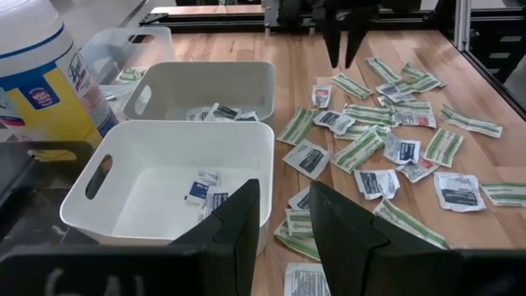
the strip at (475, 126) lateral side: Right
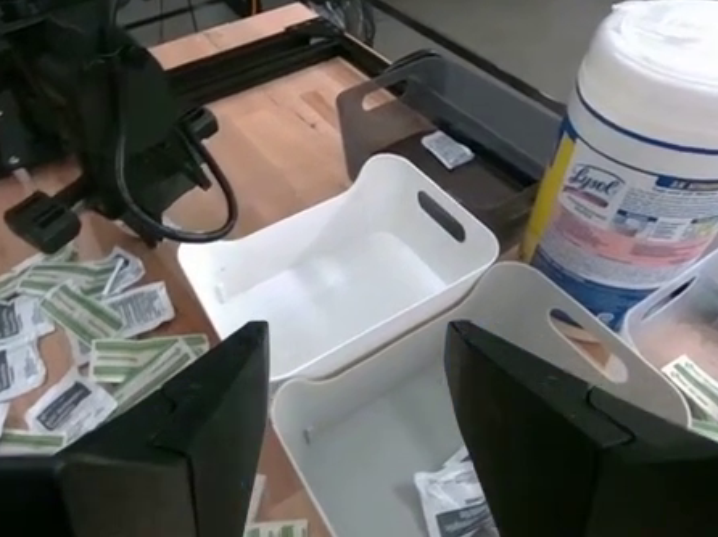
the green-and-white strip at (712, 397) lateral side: Right
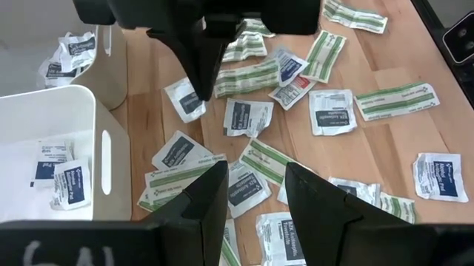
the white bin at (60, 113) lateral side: Left
